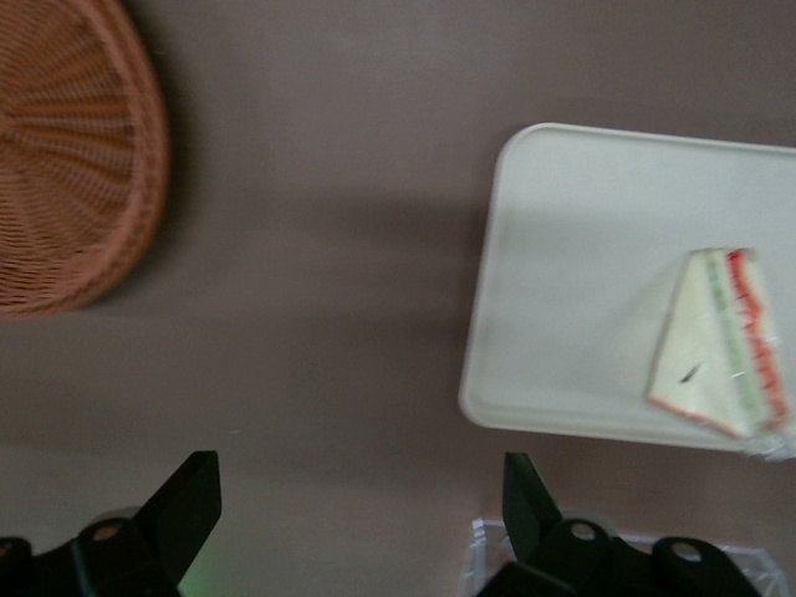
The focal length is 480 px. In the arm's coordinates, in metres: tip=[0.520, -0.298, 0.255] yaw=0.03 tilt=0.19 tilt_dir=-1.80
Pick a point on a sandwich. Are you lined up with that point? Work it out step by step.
Sandwich: pixel (721, 348)
Going straight down, the gripper lands at: (399, 262)
Gap right in the image ~ 0.243 m
Gap up in the image ~ -0.051 m
Image right, in the arm's axes = (cos(yaw), sin(yaw)) = (cos(0.03), sin(0.03)) = (1.000, 0.030)
Image up, in the arm's axes = (-sin(yaw), cos(yaw)) = (-0.030, 1.000)
Move = gap right * image right + gap up * image up = 0.243 * (1.000, 0.030) + (-0.051) * (-0.030, 1.000) = (0.245, -0.044) m
Target = tip + move = (0.520, -0.298) + (0.245, -0.044) = (0.765, -0.342) m
Length of the move = sqrt(0.245**2 + (-0.044)**2) = 0.249 m
Lined up (within 0.02 m)? 0.249 >= 0.02, so no
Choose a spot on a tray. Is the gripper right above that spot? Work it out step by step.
Tray: pixel (571, 249)
Going straight down, the gripper lands at: (399, 262)
Gap right in the image ~ 0.141 m
Gap up in the image ~ 0.012 m
Image right, in the arm's axes = (cos(yaw), sin(yaw)) = (cos(0.03), sin(0.03)) = (1.000, 0.030)
Image up, in the arm's axes = (-sin(yaw), cos(yaw)) = (-0.030, 1.000)
Move = gap right * image right + gap up * image up = 0.141 * (1.000, 0.030) + 0.012 * (-0.030, 1.000) = (0.141, 0.016) m
Target = tip + move = (0.520, -0.298) + (0.141, 0.016) = (0.661, -0.282) m
Length of the move = sqrt(0.141**2 + 0.016**2) = 0.142 m
Lined up (within 0.02 m)? 0.142 >= 0.02, so no
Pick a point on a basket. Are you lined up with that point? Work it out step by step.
Basket: pixel (62, 162)
Going straight down, the gripper lands at: (399, 262)
Gap right in the image ~ -0.260 m
Gap up in the image ~ 0.085 m
Image right, in the arm's axes = (cos(yaw), sin(yaw)) = (cos(0.03), sin(0.03)) = (1.000, 0.030)
Image up, in the arm's axes = (-sin(yaw), cos(yaw)) = (-0.030, 1.000)
Move = gap right * image right + gap up * image up = -0.260 * (1.000, 0.030) + 0.085 * (-0.030, 1.000) = (-0.263, 0.077) m
Target = tip + move = (0.520, -0.298) + (-0.263, 0.077) = (0.257, -0.221) m
Length of the move = sqrt((-0.263)**2 + 0.077**2) = 0.274 m
Lined up (within 0.02 m)? 0.274 >= 0.02, so no
